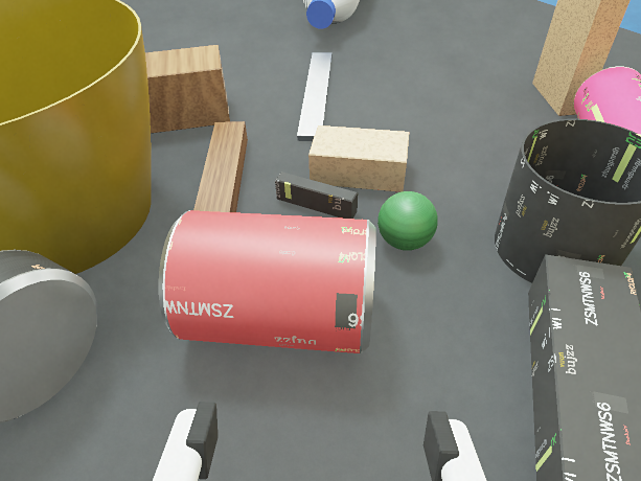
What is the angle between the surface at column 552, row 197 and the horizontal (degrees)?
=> 90
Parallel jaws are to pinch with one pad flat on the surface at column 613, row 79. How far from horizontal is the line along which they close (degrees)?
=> 68
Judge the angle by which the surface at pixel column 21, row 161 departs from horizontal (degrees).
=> 80
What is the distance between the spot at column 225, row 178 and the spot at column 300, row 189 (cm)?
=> 6
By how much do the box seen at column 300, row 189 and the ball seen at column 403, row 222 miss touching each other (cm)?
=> 2
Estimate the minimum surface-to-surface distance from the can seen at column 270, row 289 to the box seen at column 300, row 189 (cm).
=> 6
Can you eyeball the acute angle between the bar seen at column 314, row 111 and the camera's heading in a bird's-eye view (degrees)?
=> 5
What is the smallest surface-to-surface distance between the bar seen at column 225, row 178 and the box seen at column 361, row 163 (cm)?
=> 6
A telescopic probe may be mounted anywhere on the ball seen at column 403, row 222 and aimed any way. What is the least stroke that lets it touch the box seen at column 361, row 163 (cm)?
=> 3
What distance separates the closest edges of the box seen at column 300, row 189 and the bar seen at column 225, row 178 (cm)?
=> 3
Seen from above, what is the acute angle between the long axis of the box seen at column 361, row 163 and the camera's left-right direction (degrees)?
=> 10
